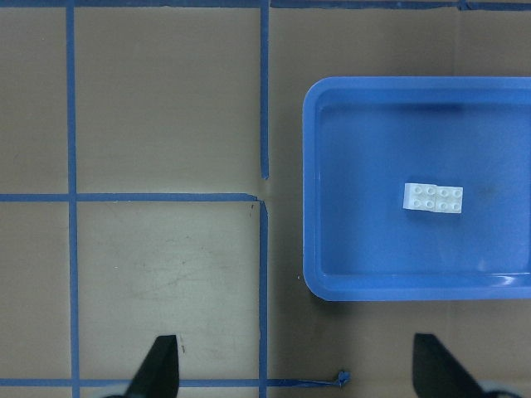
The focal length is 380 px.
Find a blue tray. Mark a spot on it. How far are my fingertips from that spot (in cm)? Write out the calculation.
Where the fingertips would meet: pixel (297, 338), depth ~ 16.0 cm
Blue tray: pixel (378, 134), depth ~ 48.2 cm
Ahead = object depth - fingertip depth = 48.2 - 16.0 = 32.2 cm
Right of the fingertips ~ 12.7 cm
Down from the fingertips ~ -14.0 cm
Distance = sqrt(ahead**2 + right**2 + down**2) = sqrt(32.2**2 + 12.7**2 + (-14.0)**2) = 37.3 cm
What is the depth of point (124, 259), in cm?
48.6
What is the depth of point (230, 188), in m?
0.484
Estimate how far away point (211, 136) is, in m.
0.481
